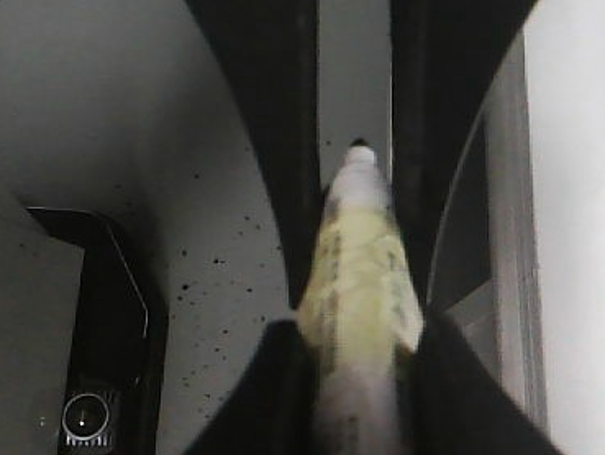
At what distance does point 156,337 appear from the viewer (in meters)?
1.112

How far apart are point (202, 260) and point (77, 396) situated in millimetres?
317

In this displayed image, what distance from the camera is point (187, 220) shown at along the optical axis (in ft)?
4.047

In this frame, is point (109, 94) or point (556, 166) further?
point (109, 94)

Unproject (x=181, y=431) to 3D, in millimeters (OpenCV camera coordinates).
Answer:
(-160, 270, 1122)

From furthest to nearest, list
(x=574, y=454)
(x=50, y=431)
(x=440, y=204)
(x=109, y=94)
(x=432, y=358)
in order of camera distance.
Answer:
(x=109, y=94) → (x=50, y=431) → (x=574, y=454) → (x=440, y=204) → (x=432, y=358)

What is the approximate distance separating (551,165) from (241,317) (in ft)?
2.931

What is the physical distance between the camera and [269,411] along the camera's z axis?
8.9 centimetres

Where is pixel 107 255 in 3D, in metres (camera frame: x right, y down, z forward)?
(-0.251, 0.035, 1.073)

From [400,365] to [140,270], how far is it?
3.552ft

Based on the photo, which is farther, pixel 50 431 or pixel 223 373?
pixel 223 373

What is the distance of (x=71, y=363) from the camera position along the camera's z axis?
97.6 cm

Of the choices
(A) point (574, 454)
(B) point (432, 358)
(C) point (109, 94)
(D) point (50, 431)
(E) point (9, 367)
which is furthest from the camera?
(C) point (109, 94)

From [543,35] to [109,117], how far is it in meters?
1.022

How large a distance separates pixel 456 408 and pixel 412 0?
7.3cm

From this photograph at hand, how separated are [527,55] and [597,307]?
11.9 cm

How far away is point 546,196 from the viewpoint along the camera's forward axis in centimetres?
32.7

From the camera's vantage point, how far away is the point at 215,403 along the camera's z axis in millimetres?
1139

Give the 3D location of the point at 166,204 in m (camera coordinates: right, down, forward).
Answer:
(-0.206, -0.036, 1.241)

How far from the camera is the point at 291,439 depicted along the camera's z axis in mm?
86

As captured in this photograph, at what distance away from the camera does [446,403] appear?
90 millimetres

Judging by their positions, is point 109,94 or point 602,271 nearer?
point 602,271

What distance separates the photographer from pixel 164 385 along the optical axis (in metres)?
1.146
